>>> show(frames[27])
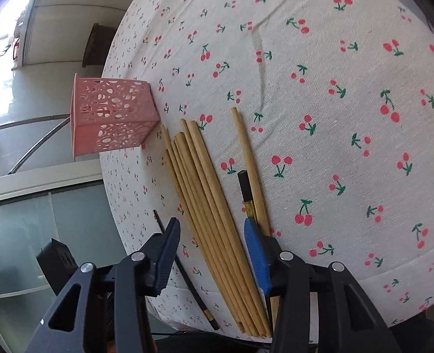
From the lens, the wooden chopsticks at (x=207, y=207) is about 16.0 cm away.
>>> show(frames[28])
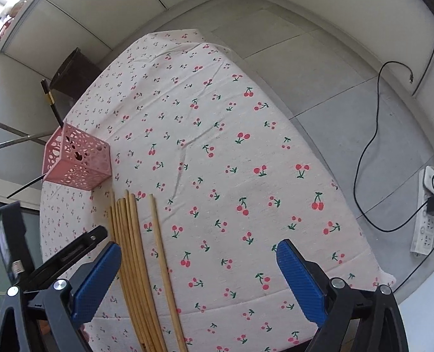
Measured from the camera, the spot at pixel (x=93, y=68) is 75.8 cm away.
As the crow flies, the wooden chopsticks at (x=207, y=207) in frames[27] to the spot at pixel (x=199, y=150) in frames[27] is 5.1 cm.
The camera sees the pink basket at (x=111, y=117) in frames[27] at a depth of 15.3 cm.
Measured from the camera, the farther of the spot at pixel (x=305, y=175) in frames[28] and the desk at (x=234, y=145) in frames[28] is the desk at (x=234, y=145) in frames[28].
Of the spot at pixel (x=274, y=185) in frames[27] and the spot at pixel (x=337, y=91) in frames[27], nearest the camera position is the spot at pixel (x=337, y=91) in frames[27].
